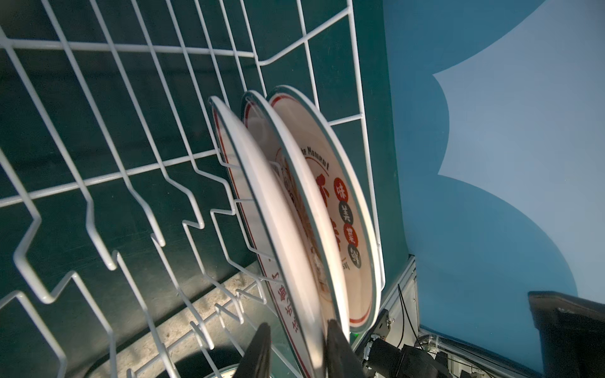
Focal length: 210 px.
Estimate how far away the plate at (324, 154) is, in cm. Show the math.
Actual span ≈ 13.4 cm
Opposite edges: (294, 88), (376, 316)
Apparent span = sqrt((376 - 294)^2 + (316 - 88)^2) = 242 px
Distance from the camera = focal length * actual span / apparent span = 210 * 13.4 / 242 = 11.6 cm
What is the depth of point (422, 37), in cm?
44.7
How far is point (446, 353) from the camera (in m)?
0.69
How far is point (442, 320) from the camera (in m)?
0.70
